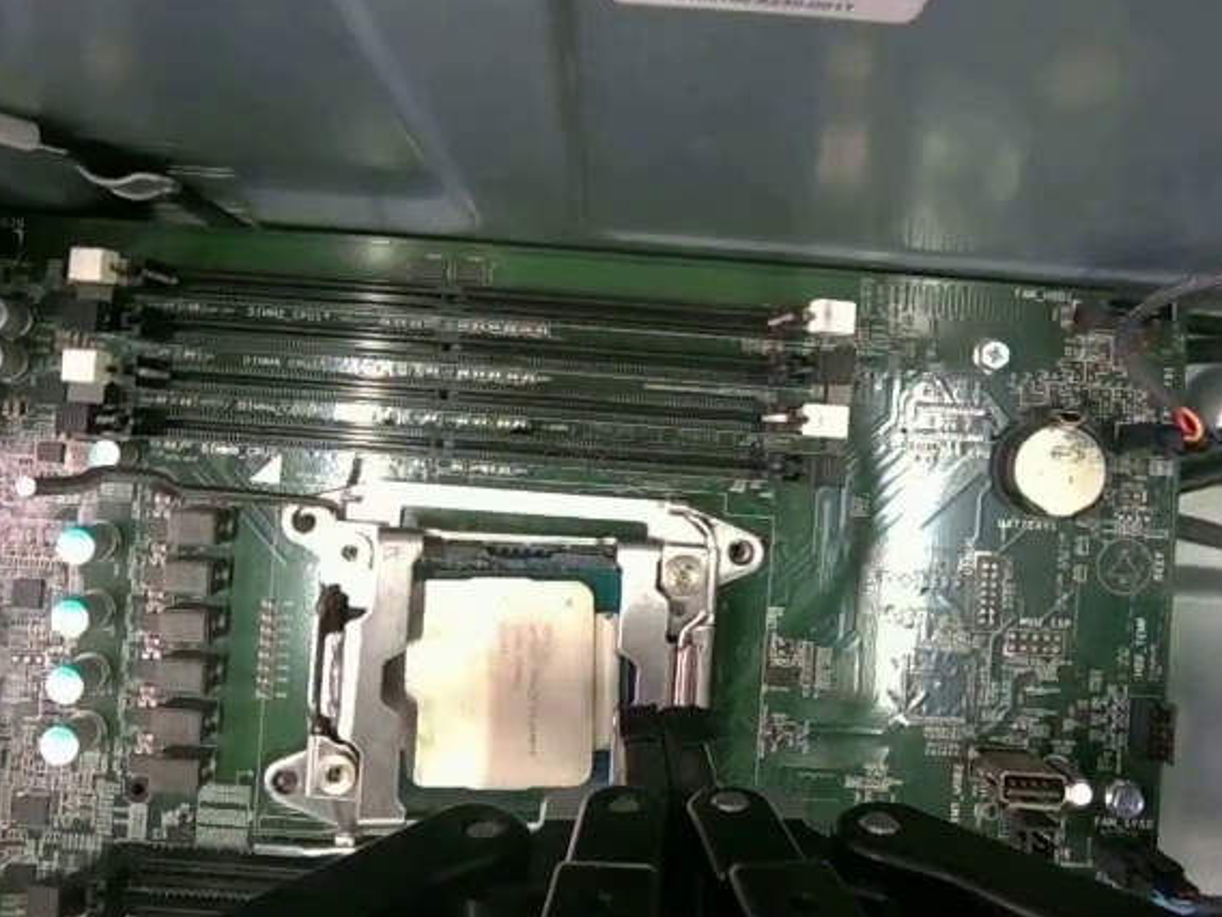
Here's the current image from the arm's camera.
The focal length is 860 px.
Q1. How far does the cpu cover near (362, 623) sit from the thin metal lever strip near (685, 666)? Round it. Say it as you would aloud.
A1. Seven centimetres

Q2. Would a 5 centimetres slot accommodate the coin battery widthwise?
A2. Yes

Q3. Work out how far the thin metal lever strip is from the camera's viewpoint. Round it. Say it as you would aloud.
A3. Eighteen centimetres

